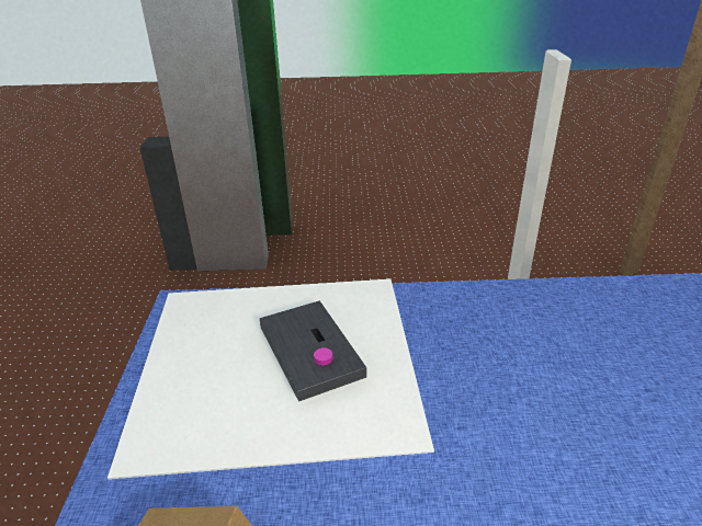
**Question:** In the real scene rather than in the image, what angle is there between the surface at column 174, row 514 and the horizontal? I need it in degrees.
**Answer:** 23

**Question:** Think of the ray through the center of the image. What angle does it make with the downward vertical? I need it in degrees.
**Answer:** 57

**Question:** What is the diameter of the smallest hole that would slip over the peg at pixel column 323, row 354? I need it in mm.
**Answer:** 25

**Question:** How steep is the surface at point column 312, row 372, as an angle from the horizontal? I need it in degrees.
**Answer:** 0

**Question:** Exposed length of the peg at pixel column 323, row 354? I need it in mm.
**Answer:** 8

